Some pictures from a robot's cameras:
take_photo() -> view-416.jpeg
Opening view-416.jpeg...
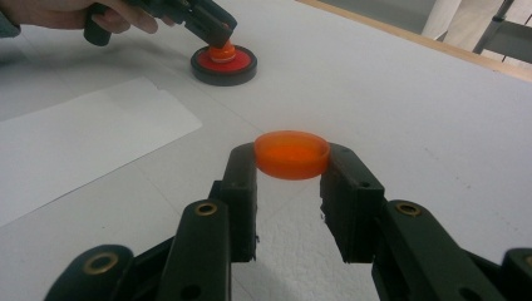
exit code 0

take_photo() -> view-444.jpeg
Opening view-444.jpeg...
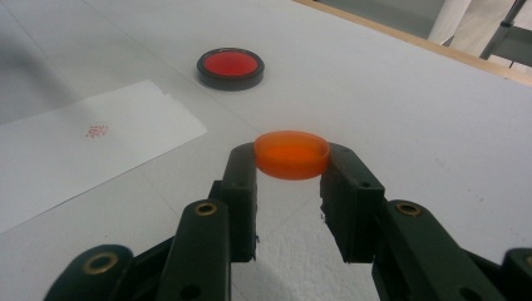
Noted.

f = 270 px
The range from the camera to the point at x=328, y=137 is 225 mm.
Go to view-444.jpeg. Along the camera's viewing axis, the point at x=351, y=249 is 76 mm out.
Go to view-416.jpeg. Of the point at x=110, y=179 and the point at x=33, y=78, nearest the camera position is the point at x=110, y=179.
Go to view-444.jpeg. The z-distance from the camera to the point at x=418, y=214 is 67 mm.
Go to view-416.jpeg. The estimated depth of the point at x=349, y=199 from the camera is 74 mm.
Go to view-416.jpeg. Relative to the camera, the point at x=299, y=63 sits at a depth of 313 mm.
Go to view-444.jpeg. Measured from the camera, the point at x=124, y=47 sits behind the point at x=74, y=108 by 85 mm.
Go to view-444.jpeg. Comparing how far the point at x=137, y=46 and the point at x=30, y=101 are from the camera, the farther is the point at x=137, y=46.
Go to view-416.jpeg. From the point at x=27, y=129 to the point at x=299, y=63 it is 260 mm.
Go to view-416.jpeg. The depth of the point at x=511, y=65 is 383 mm.
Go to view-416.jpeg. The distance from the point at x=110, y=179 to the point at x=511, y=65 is 513 mm.
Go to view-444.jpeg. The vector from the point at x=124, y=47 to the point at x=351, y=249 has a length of 338 mm.
